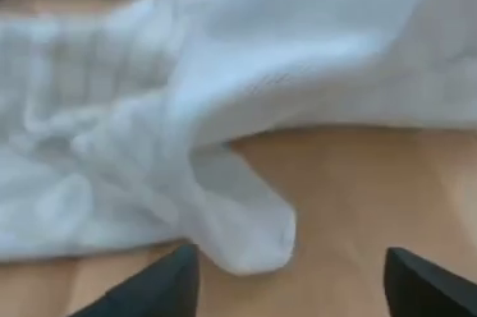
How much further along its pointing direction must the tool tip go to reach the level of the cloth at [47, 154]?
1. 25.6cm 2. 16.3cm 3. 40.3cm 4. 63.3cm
2.
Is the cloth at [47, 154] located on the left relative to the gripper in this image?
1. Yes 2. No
1.
